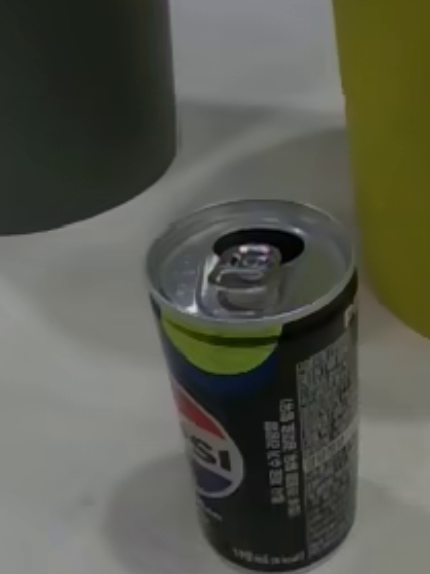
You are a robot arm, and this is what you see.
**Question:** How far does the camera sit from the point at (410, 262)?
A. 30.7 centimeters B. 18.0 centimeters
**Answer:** A. 30.7 centimeters

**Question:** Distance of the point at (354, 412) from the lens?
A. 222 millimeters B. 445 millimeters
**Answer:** A. 222 millimeters

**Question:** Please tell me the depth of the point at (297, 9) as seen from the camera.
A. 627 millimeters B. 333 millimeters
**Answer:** A. 627 millimeters

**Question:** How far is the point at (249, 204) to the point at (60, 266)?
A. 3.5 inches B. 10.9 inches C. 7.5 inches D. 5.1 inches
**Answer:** C. 7.5 inches

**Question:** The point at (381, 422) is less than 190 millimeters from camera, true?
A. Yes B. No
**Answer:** B. No

